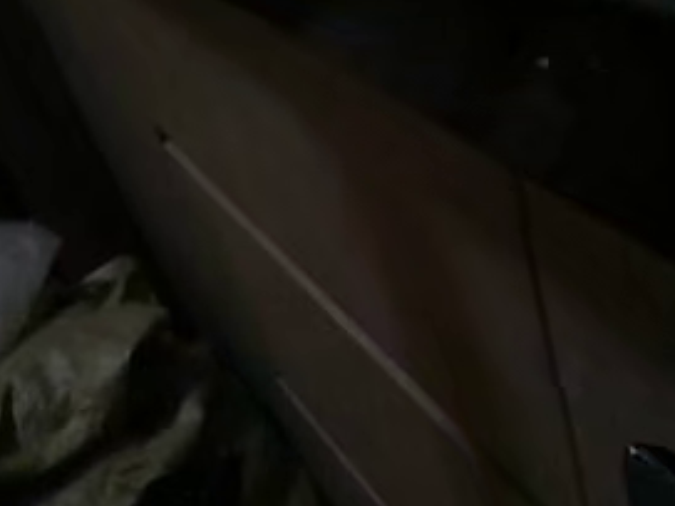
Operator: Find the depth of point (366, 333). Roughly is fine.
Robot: 19 in.
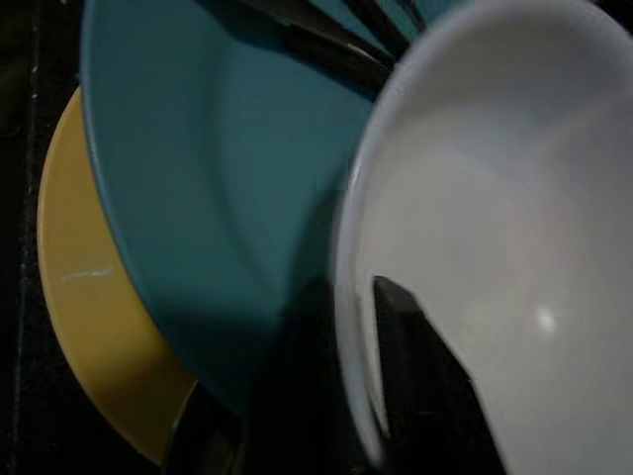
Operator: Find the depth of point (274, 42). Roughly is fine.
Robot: 5 in.
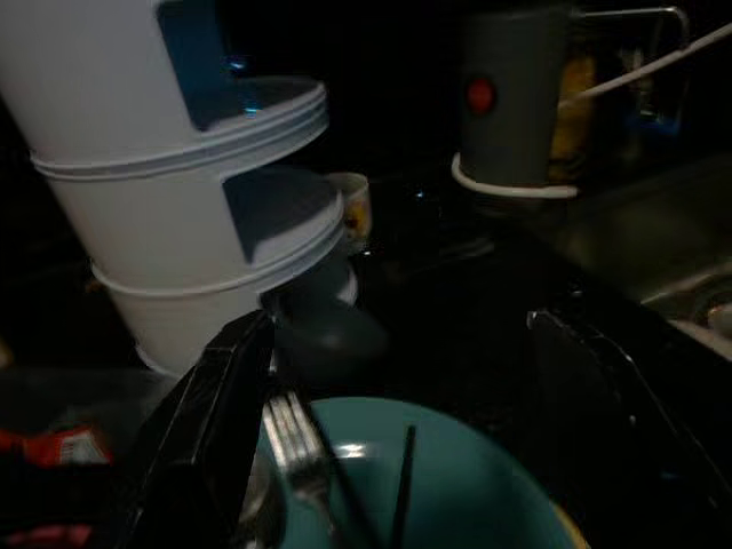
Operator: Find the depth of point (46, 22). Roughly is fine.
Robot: 10 in.
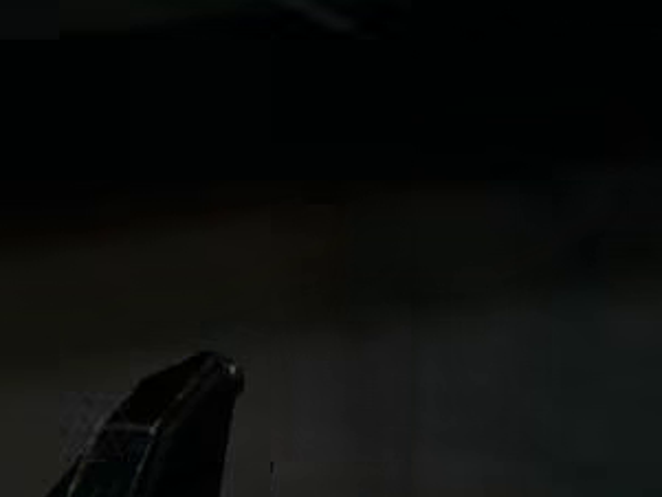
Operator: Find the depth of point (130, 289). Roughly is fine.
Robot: 10 in.
